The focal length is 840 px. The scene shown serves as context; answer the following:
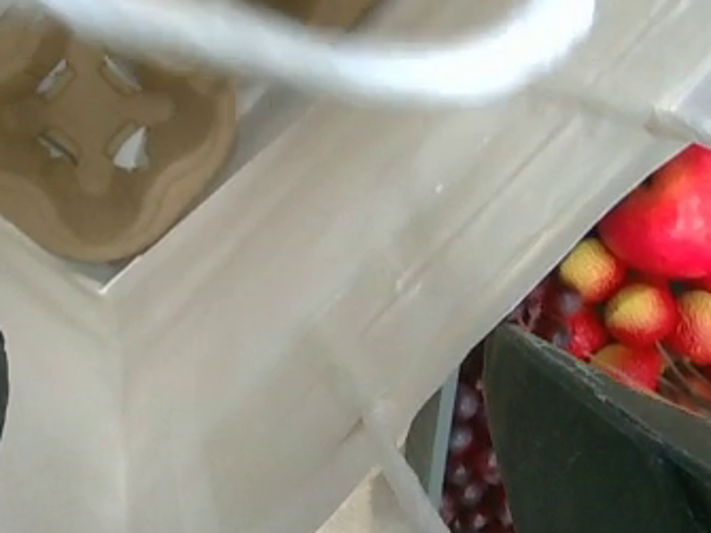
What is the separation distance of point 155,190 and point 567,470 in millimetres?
264

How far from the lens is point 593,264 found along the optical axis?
48.8 centimetres

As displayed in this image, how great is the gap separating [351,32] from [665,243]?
0.217m

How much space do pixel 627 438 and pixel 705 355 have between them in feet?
1.421

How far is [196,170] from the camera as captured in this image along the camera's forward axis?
34.5cm

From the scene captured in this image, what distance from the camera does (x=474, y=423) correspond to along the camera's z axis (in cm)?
49.0

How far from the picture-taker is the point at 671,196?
0.455 m

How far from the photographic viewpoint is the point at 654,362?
1.632 ft

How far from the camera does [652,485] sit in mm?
91

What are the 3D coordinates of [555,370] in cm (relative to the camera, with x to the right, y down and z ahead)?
(2.7, 1.4, 12.1)

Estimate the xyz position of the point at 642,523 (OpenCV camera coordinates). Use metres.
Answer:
(0.030, 0.027, 0.094)

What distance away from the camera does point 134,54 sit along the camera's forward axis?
13.55 inches

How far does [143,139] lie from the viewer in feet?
1.162

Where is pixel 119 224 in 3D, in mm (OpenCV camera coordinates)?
(-99, -18, 343)

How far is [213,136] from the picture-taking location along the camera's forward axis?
344 mm

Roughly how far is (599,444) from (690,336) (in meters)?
0.420
